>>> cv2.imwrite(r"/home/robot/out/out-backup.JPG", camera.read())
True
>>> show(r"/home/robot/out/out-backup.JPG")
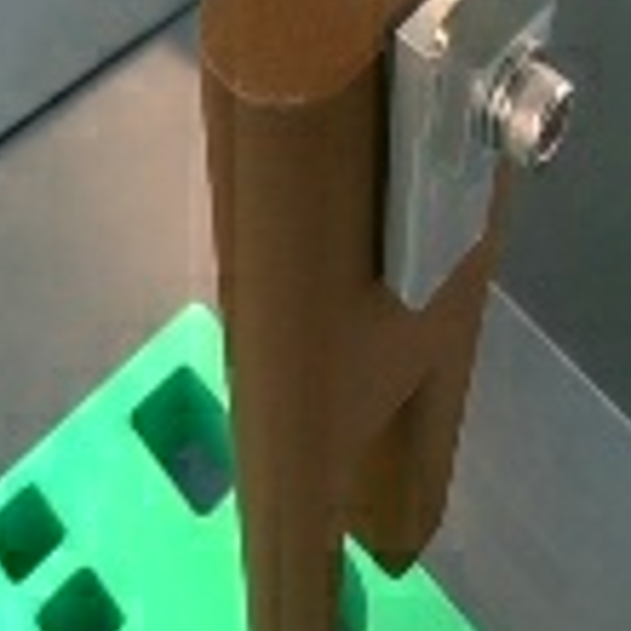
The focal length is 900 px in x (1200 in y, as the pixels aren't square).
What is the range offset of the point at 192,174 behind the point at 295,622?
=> 329 mm
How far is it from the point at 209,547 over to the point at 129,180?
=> 214 mm
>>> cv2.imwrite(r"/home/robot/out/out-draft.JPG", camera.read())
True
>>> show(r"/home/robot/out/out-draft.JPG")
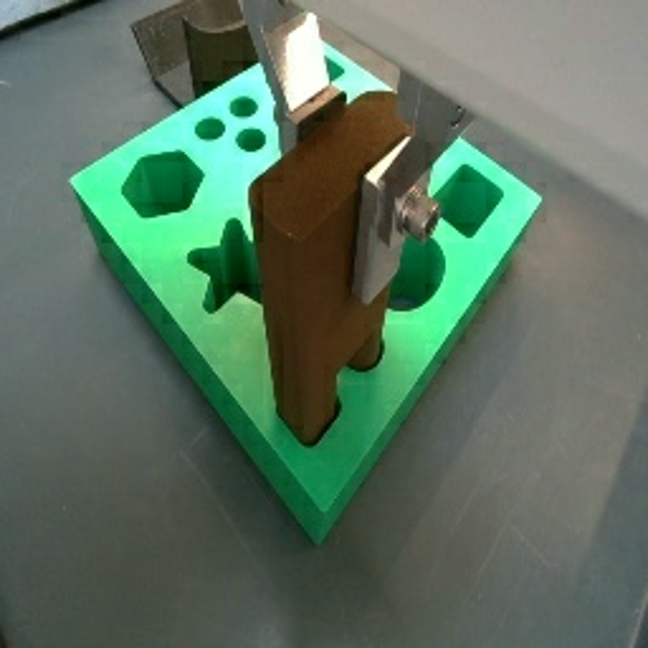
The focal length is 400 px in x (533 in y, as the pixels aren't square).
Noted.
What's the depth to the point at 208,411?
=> 246 mm
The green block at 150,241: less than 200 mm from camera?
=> no
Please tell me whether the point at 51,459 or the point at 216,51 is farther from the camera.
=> the point at 216,51
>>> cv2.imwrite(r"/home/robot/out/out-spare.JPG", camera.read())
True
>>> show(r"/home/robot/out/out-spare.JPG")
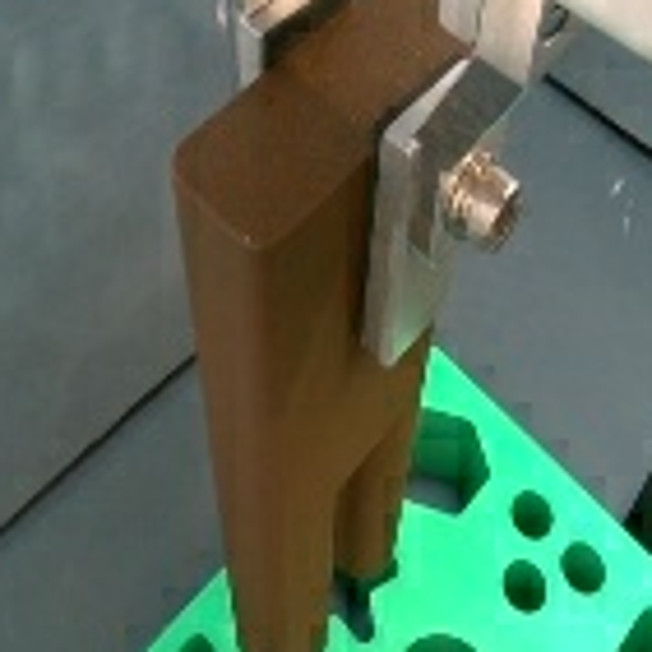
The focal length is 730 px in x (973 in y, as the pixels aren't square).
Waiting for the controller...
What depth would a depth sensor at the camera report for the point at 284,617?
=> 187 mm
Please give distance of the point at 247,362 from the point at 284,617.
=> 81 mm
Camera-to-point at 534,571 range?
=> 363 mm
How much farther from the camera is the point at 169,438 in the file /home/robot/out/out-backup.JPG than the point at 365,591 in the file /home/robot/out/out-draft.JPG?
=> 213 mm
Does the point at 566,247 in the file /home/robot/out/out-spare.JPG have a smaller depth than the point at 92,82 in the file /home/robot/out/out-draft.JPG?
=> no
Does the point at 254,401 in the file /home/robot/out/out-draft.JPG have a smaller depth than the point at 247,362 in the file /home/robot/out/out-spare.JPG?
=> no
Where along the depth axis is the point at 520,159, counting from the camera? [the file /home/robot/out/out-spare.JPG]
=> 591 mm
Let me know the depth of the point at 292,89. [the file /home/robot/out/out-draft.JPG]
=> 129 mm
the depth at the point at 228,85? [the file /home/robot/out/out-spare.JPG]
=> 489 mm
